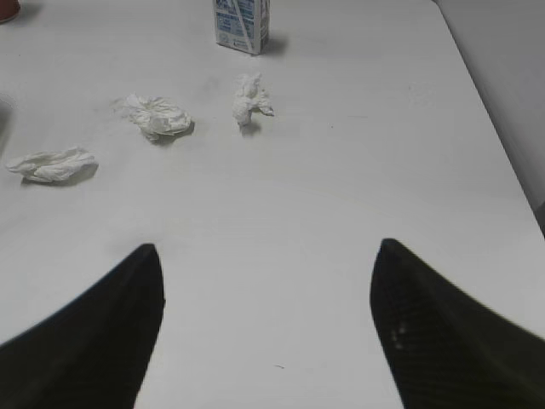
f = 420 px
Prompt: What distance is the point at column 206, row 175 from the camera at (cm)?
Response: 41.4cm

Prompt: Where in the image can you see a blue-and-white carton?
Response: column 242, row 21

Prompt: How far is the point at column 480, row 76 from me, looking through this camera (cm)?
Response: 54.6cm

